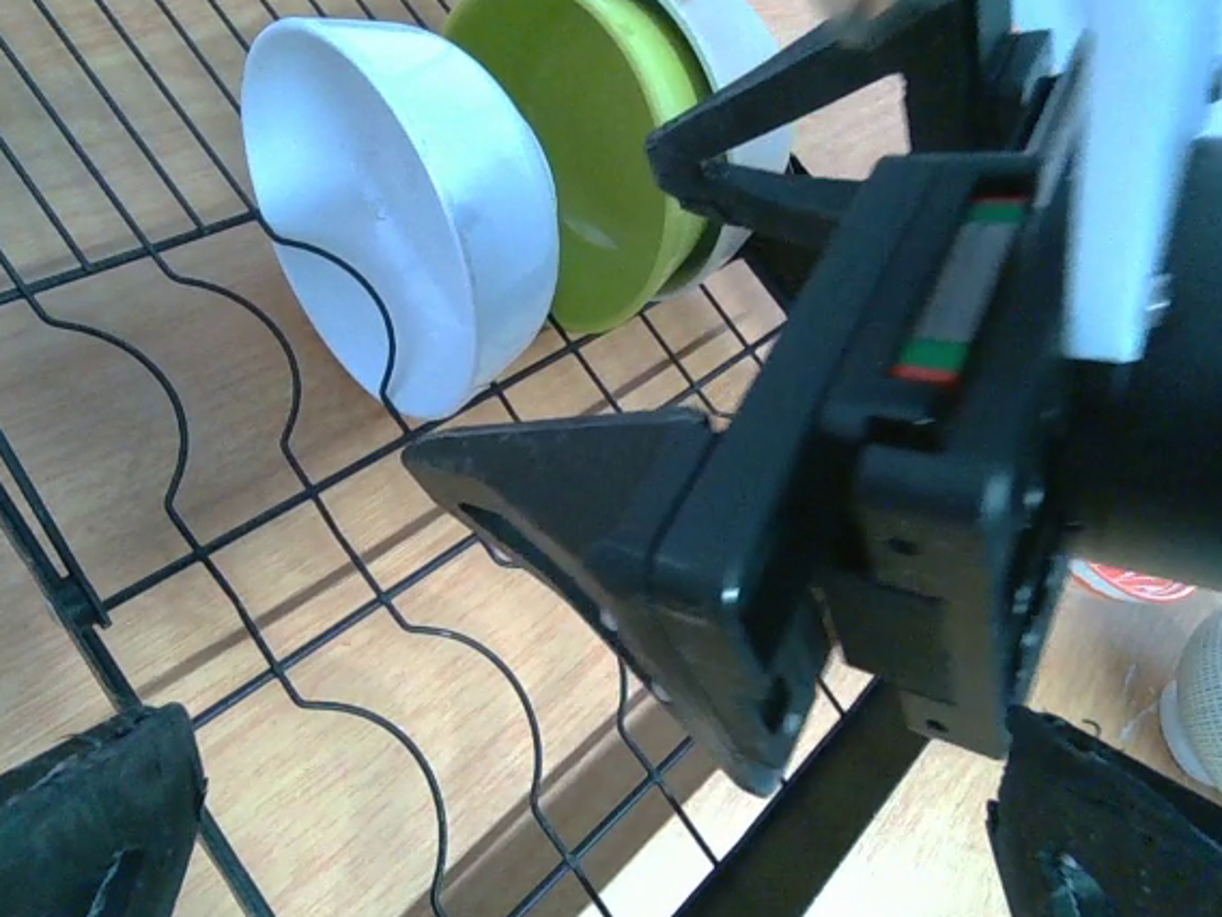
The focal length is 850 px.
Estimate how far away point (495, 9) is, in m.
0.260
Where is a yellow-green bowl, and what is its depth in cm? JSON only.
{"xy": [532, 41], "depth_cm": 26.8}
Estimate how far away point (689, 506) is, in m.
0.085
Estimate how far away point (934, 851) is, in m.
0.309
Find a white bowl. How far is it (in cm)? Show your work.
Pixel: (431, 164)
Edges: (317, 20), (495, 376)
Apparent span = √((495 − 317)² + (376 − 20)²) = 398 px
Actual span ≈ 9.5 cm
Distance from the camera = focal length × actual span ÷ apparent span = 850 × 9.5 ÷ 398 = 20.3 cm
